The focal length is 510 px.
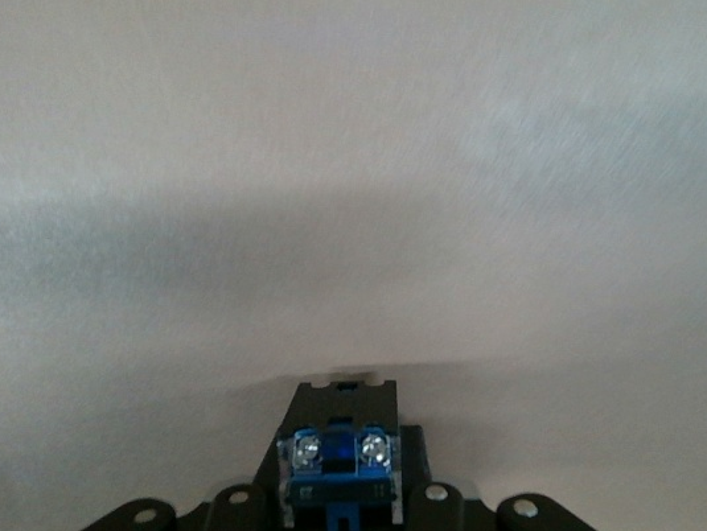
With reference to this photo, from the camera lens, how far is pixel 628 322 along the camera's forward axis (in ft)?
0.518

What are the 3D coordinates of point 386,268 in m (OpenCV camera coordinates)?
(0.010, 0.001, 0.159)

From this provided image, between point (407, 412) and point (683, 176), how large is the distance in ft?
0.374

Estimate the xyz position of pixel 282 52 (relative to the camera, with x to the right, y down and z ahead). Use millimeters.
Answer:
(-21, -63, 152)

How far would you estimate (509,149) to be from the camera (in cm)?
15.3

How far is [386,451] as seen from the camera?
0.384ft

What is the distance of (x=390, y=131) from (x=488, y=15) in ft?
0.146

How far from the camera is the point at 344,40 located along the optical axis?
15.0 centimetres

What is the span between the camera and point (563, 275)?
15.7 centimetres

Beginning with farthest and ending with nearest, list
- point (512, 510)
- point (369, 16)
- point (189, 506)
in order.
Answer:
1. point (189, 506)
2. point (369, 16)
3. point (512, 510)

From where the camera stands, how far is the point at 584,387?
16.1cm

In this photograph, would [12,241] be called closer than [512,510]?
No

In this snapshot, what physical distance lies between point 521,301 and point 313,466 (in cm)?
8.2

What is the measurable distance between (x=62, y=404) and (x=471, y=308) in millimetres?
134

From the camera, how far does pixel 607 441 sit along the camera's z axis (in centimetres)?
16.3

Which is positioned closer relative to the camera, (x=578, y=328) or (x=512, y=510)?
(x=512, y=510)

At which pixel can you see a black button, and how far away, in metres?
[338,470], 0.114 metres

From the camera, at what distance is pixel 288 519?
4.63 inches
